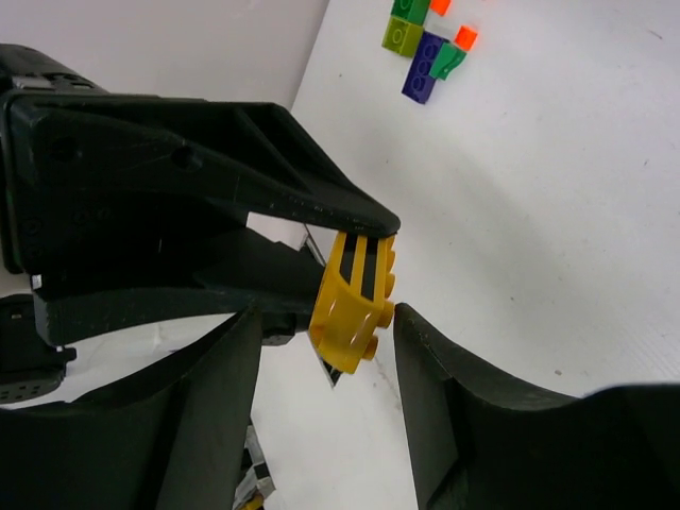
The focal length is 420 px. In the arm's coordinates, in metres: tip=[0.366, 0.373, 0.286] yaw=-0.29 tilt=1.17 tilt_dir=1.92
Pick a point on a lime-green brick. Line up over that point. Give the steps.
Lime-green brick: at (402, 34)
Going straight down, the gripper lands at: (626, 272)
Offset right in the picture ≈ -0.198 m
Offset up in the picture ≈ 0.238 m
Picture right, in the arm's axes = (cos(yaw), sin(yaw)) = (cos(-0.29), sin(-0.29)) = (0.958, -0.286)
Picture up, in the arm's axes = (-sin(yaw), cos(yaw)) = (0.286, 0.958)
Move = offset right × picture right + offset up × picture up = -0.198 × (0.958, -0.286) + 0.238 × (0.286, 0.958) = (-0.122, 0.285) m
New position = tip + move = (0.366, 0.373) + (-0.122, 0.285) = (0.244, 0.658) m
Distance to move = √((-0.122)² + 0.285²) = 0.310 m
Lined up before moving (within 0.02 m)? 0.310 ≥ 0.02, so no
